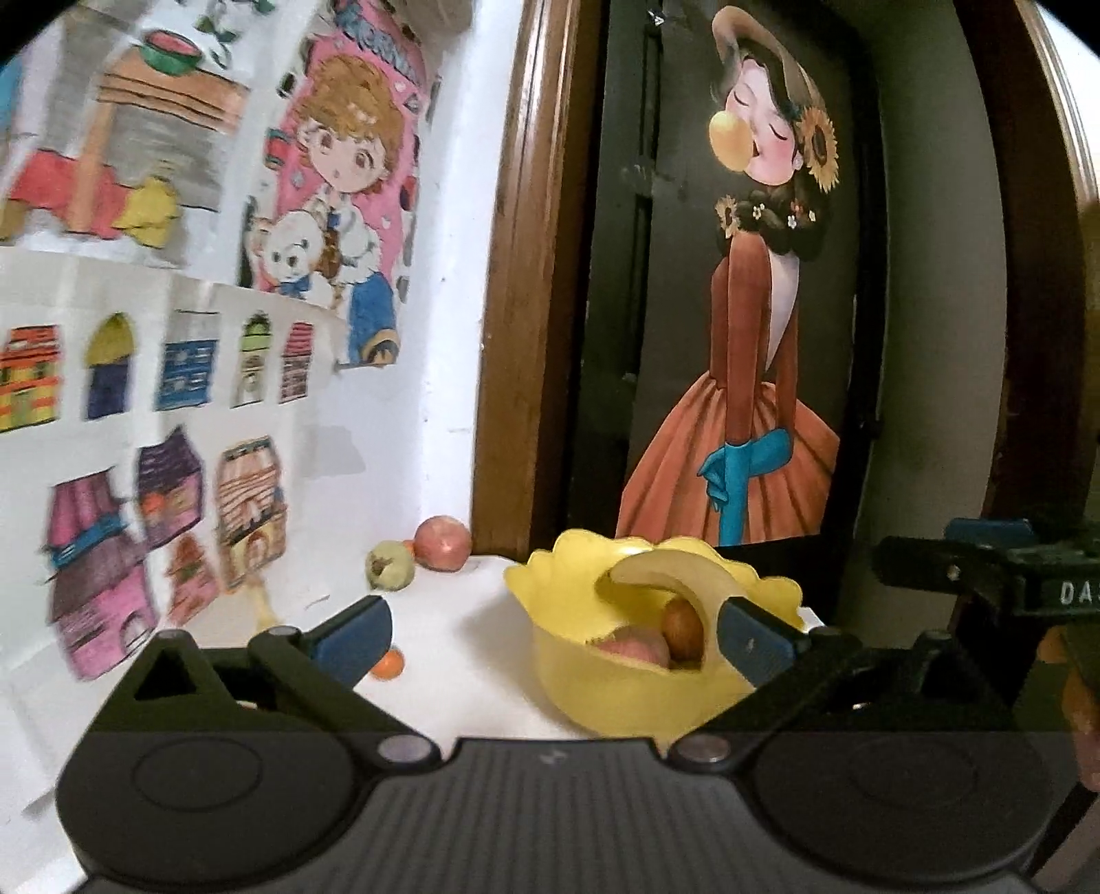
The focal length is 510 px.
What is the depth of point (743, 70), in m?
0.764
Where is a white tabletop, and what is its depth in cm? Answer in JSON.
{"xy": [468, 661], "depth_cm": 40.7}
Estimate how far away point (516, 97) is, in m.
0.514
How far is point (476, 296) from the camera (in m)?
0.584
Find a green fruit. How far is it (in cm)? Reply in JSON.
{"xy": [392, 564], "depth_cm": 49.8}
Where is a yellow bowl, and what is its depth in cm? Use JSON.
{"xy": [618, 694], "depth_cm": 27.9}
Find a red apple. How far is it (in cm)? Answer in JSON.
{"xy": [443, 542], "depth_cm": 55.8}
